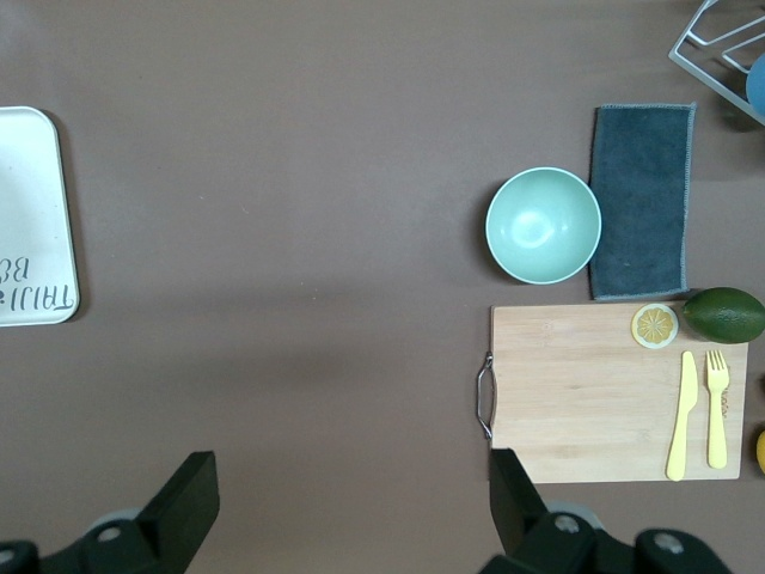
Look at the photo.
| the lemon slice at x=654, y=322 depth estimate (cm) | 58 |
| the lemon slice at x=654, y=322 est. width (cm) | 6 |
